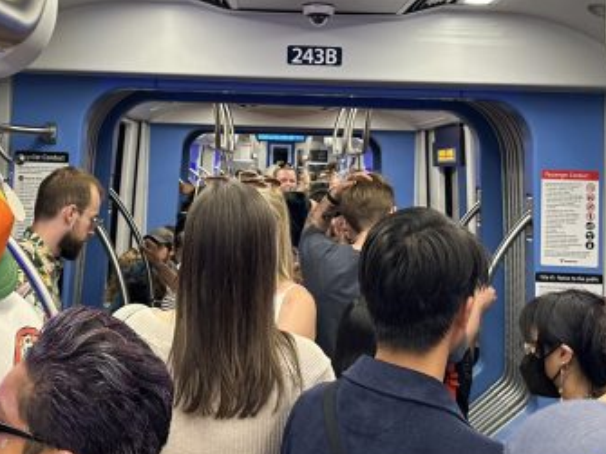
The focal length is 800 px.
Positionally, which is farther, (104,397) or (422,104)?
(422,104)

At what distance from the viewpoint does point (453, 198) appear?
26.9ft

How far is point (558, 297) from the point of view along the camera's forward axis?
214cm

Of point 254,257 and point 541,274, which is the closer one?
point 254,257

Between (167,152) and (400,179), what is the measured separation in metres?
2.75

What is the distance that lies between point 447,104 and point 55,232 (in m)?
2.73

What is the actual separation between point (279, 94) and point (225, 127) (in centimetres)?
272

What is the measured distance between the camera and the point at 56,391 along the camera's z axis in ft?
3.94

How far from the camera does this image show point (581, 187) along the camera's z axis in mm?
4353

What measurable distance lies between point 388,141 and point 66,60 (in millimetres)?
5714

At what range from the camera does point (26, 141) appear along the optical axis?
4273 mm

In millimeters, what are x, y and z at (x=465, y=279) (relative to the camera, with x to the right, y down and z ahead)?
(314, 98, 1597)

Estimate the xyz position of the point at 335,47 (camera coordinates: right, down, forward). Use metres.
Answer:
(0.17, -0.95, 4.18)

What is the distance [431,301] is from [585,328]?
2.20 feet

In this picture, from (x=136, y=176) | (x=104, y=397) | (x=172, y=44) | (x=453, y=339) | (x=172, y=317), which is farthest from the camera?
(x=136, y=176)

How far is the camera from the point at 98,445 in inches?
47.4

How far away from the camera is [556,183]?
14.3 feet

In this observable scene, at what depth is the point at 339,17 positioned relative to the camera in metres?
4.17

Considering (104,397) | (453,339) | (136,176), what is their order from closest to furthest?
(104,397), (453,339), (136,176)

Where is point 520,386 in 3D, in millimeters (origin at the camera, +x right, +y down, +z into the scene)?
(1345, 975, 5230)

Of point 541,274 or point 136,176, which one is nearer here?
point 541,274

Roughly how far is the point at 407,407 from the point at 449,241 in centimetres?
32

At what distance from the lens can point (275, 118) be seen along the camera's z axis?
1012 cm
